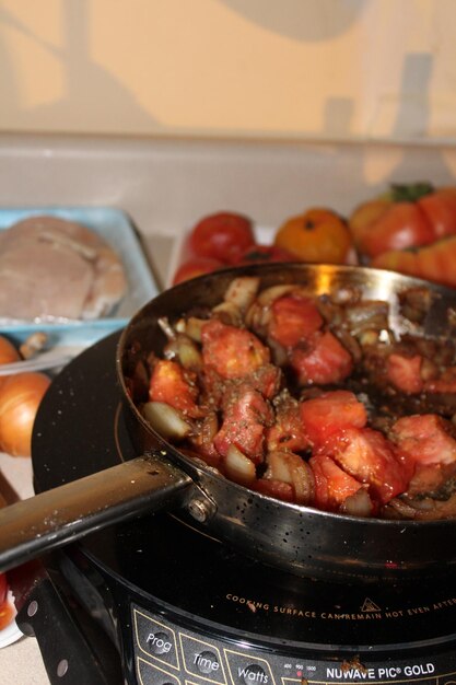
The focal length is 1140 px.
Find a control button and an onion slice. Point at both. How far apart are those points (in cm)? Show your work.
Control button: at (155, 639), depth ≈ 54.7 cm
Onion slice: at (165, 420), depth ≈ 64.2 cm
Gap across the image ≈ 9.8 cm
Depth gap = 64.2 - 54.7 = 9.5 cm
Total distance = sqrt(gap across the image^2 + depth gap^2) = sqrt(9.8^2 + 9.5^2) = 13.6 cm
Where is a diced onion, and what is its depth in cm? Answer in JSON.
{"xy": [292, 474], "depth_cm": 60.6}
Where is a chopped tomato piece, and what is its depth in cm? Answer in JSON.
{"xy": [370, 461], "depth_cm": 62.5}
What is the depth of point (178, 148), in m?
0.956
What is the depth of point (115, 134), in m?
0.961
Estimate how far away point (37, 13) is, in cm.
87.1
